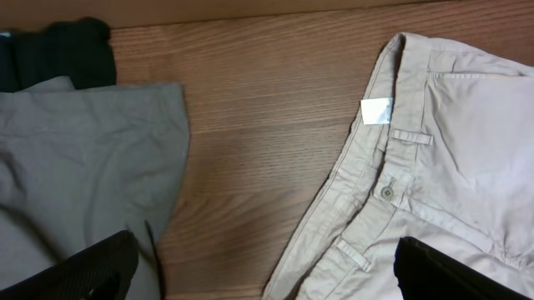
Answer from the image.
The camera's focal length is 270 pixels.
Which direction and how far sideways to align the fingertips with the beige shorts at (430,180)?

right 211 mm

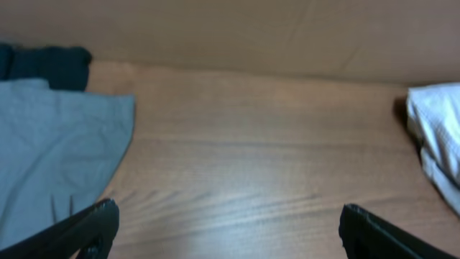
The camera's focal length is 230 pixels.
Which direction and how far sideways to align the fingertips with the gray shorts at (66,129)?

left 262 mm

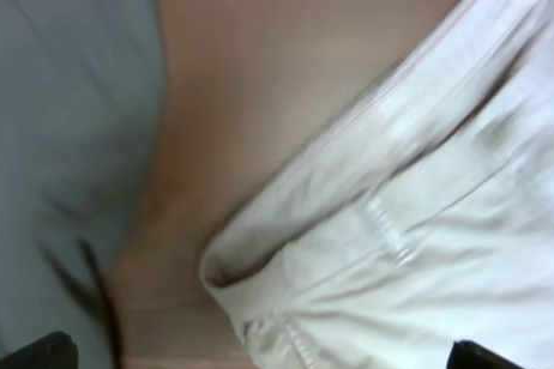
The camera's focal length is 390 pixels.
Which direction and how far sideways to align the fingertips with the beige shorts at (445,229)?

right 134 mm

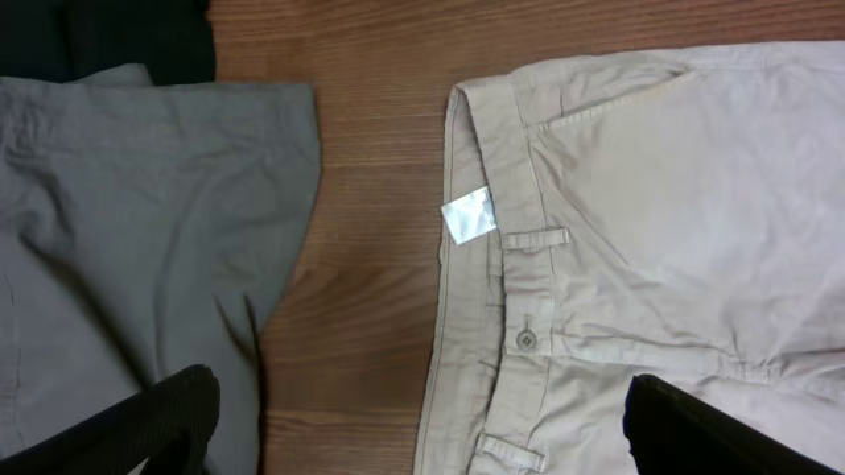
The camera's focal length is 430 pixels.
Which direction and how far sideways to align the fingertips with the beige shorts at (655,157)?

right 192 mm

